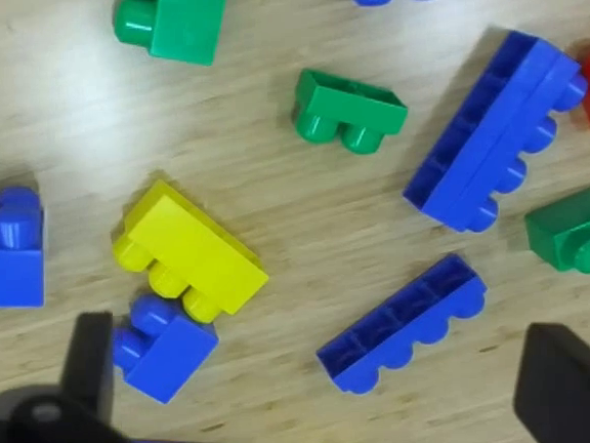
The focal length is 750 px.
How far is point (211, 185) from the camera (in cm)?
50.5
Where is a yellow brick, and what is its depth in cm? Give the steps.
Position in the image: (192, 251)
Edges: (128, 207), (241, 308)
Size in pixels = √((241 − 128)² + (308 − 207)²) = 152 px
Real size ≈ 10.3 cm
Distance from the camera = focal length × real size ÷ size in pixels = 750 × 10.3 ÷ 152 = 50.8 cm
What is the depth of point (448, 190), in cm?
49.9
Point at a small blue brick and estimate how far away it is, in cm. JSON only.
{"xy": [166, 354], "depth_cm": 52.1}
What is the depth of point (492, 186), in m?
0.499
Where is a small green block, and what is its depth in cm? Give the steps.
Position in the image: (350, 109)
Edges: (295, 101), (399, 130)
Size in pixels = √((399 − 295)² + (130 − 101)²) = 108 px
Real size ≈ 6.8 cm
Distance from the camera = focal length × real size ÷ size in pixels = 750 × 6.8 ÷ 108 = 47.2 cm
